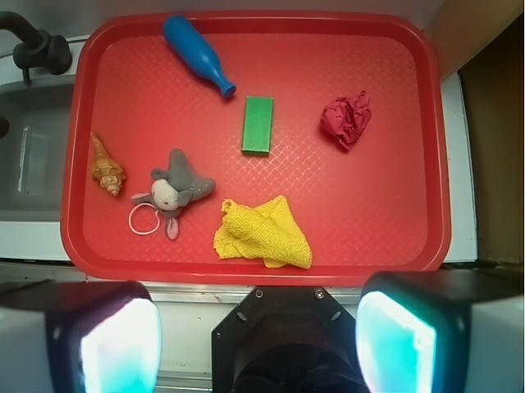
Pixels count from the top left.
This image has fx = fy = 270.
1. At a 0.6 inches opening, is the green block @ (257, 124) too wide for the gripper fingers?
yes
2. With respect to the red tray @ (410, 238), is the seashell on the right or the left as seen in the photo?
left
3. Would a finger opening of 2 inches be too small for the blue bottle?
no
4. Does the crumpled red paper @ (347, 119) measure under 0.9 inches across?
no
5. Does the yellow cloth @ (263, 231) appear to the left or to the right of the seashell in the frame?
right
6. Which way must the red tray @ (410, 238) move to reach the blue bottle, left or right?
left
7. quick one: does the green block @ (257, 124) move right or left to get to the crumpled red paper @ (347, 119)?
right
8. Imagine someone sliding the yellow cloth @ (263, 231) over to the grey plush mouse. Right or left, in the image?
left
